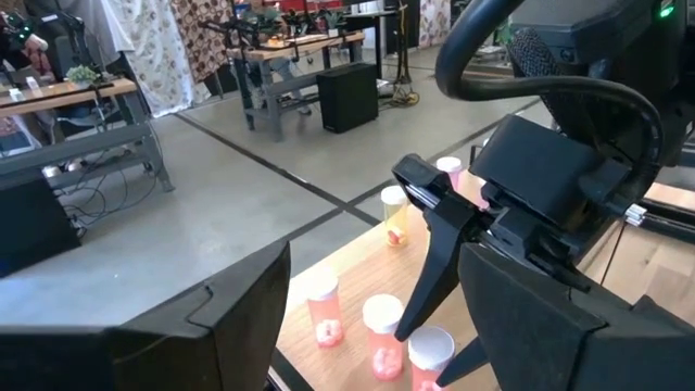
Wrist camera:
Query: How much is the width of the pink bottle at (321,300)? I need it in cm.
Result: 2.3 cm
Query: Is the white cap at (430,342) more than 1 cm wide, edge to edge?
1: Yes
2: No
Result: 1
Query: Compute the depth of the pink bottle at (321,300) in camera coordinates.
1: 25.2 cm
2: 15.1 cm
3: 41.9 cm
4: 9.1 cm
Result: 1
